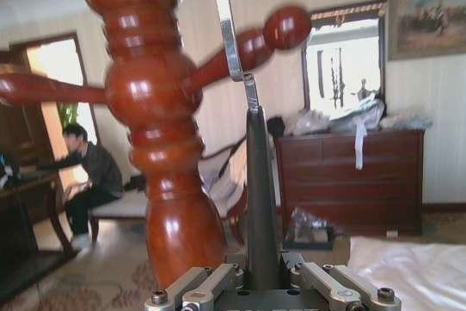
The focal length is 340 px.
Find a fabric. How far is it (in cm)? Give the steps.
Location: (93, 197)
Opposite edges: (70, 225), (101, 189)
Size in the image = √((101 - 70)² + (225 - 189)²) = 48 px
Real size ≈ 44.0 cm
Depth = focal length × real size / size in the image = 340 × 44.0 / 48 = 311.7 cm
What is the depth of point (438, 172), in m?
3.107
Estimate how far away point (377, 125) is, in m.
2.733
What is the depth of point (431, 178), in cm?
313.8
